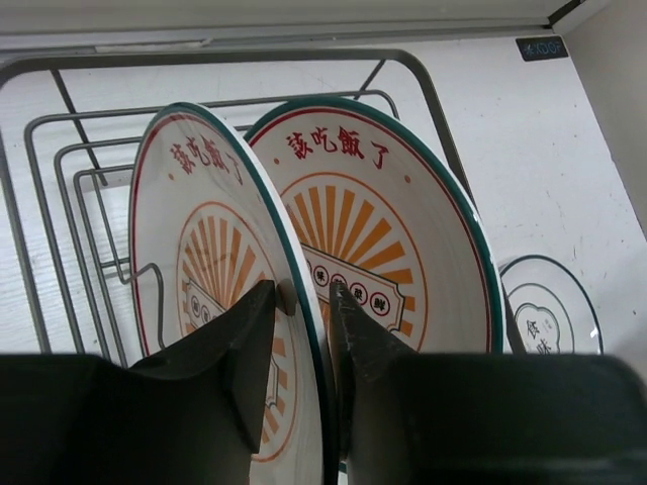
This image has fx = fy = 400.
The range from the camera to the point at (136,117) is 292 millimeters.
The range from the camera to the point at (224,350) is 82 millimeters.
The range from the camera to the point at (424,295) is 164 millimeters.
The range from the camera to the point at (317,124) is 173 millimeters.
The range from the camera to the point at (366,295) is 186 millimeters.
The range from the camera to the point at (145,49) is 312 millimeters.
